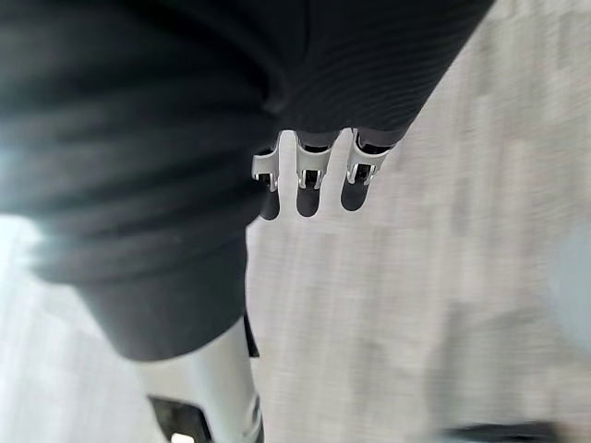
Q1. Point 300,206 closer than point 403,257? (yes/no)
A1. yes

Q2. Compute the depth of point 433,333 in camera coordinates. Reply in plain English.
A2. Point 433,333 sits about 50.6 cm away.

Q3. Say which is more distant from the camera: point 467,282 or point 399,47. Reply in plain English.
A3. Point 467,282, I'd say.

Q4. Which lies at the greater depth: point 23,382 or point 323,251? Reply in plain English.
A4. Point 23,382 is the farther one.

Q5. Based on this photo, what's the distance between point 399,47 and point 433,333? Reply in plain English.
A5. My estimate is 55.0 cm.

